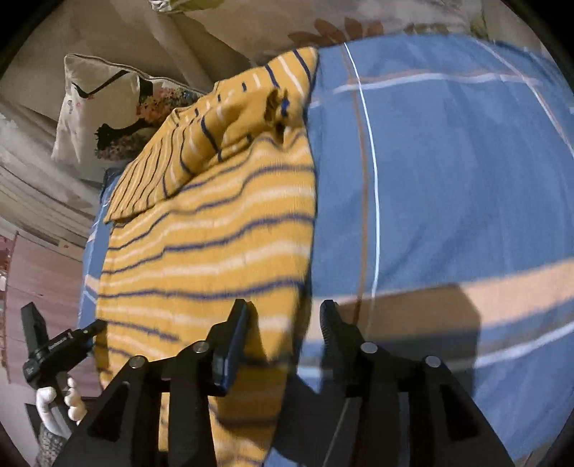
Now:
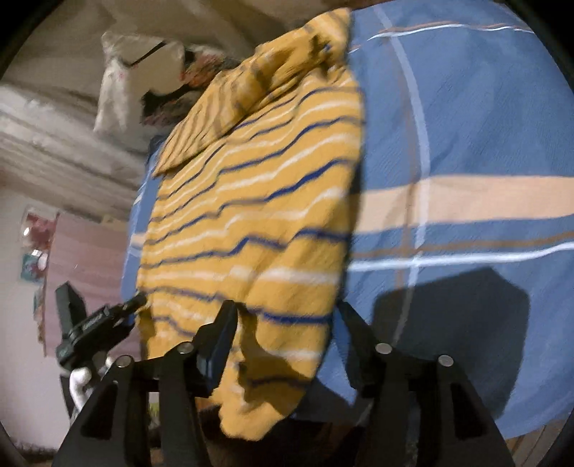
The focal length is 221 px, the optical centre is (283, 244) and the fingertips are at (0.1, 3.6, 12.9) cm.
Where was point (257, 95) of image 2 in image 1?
[206, 154]
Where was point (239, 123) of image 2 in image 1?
[186, 183]
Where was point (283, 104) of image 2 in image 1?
[232, 169]
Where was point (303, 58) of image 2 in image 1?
[257, 119]
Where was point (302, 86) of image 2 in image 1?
[253, 153]
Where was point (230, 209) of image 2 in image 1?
[176, 290]
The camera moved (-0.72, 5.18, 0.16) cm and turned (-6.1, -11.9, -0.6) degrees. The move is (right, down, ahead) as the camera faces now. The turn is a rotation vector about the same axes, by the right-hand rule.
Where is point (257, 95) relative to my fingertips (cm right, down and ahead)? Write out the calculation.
Match in image 1: (206, 154)
Lens distortion: too large to triangulate
Depth ~ 20.6 cm
Right of the camera ~ -3.0 cm
Down from the camera ~ -16.7 cm
Offset = (right, down, depth) - fingertips = (-3.0, -16.7, 20.6) - (0.1, 3.6, 12.9) = (-3.1, -20.3, 7.7) cm
Would the fingertips close on that exact spot? no
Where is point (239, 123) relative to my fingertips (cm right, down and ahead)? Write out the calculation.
Match in image 1: (186, 183)
Lens distortion: too large to triangulate
Depth ~ 23.5 cm
Right of the camera ~ -5.3 cm
Down from the camera ~ -14.6 cm
Offset = (right, down, depth) - fingertips = (-5.3, -14.6, 23.5) - (0.1, 3.6, 12.9) = (-5.4, -18.2, 10.6) cm
Would the fingertips close on that exact spot? no
